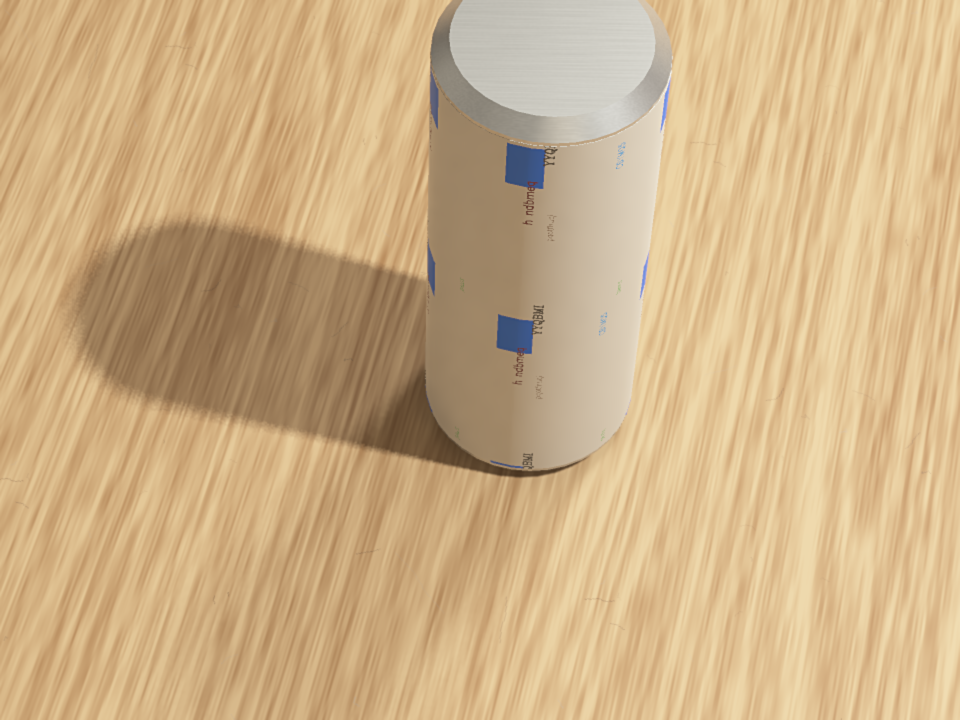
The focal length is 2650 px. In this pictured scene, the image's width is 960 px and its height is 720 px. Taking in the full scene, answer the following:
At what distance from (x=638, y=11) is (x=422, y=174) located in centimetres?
15.6

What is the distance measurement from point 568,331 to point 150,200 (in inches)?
6.03

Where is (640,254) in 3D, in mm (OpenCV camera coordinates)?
(37, -25, 617)

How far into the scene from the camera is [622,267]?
0.612 metres

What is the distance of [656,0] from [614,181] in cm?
20.0

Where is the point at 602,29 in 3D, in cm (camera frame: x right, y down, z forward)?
(2.7, -7.2, 57.9)

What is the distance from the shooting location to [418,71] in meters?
0.750

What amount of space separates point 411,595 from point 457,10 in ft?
0.495

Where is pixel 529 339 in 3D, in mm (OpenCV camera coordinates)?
(12, -5, 622)

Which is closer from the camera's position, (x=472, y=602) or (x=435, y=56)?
(x=435, y=56)

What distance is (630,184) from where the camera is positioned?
23.11 inches

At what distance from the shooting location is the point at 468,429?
661 mm

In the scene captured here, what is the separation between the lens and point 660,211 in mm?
722

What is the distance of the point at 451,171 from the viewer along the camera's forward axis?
58.9 cm

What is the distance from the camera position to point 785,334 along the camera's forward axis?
0.699m

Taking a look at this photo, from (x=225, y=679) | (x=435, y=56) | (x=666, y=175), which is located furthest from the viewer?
(x=666, y=175)

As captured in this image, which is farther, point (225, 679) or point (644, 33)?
point (225, 679)

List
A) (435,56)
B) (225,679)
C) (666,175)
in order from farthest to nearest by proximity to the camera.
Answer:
(666,175)
(225,679)
(435,56)

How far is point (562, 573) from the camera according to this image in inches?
25.74

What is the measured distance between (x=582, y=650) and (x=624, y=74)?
0.149 metres

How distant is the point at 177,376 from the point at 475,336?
97 mm

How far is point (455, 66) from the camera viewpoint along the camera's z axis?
1.876ft
